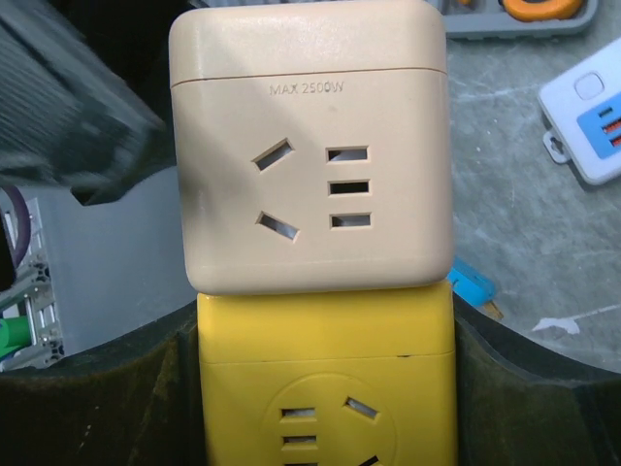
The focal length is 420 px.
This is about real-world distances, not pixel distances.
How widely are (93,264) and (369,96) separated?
0.62 meters

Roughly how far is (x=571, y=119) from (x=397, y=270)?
0.26 meters

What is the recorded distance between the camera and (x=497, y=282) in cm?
32.4

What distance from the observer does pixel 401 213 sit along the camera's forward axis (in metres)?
0.08

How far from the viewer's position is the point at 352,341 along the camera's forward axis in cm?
8.9

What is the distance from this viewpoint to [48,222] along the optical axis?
0.69 meters

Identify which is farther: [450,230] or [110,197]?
[110,197]

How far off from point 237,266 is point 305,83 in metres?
0.04

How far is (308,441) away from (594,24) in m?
0.35

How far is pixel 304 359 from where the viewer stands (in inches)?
3.56

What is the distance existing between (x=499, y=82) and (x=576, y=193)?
0.359ft

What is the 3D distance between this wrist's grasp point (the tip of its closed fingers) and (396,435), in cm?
6.5

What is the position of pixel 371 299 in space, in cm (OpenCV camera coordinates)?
(1.3, 1.4, 8.8)

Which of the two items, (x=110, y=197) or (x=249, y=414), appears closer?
(x=249, y=414)

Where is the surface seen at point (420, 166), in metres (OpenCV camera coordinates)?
(0.021, -0.013, 0.080)

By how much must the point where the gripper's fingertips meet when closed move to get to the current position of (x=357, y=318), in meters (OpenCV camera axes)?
(0.000, 0.000, -0.061)

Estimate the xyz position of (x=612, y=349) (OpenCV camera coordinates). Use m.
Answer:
(0.216, 0.084, 0.279)

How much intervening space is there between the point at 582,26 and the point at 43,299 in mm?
766

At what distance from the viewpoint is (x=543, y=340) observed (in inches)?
11.96

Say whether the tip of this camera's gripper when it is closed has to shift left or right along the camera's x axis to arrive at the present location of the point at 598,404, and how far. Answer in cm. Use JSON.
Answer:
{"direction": "right", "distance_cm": 2.1}

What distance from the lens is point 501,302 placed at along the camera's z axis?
1.053 ft

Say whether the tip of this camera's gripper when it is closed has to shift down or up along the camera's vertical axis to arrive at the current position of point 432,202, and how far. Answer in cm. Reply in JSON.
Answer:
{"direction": "up", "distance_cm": 2.4}

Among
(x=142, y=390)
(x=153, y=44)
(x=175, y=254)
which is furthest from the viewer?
(x=175, y=254)

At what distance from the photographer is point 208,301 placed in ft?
0.31

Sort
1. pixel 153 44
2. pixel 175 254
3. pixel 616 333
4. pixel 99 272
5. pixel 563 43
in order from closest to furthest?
pixel 153 44 < pixel 616 333 < pixel 563 43 < pixel 175 254 < pixel 99 272

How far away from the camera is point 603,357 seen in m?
0.28

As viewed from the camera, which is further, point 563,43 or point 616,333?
point 563,43
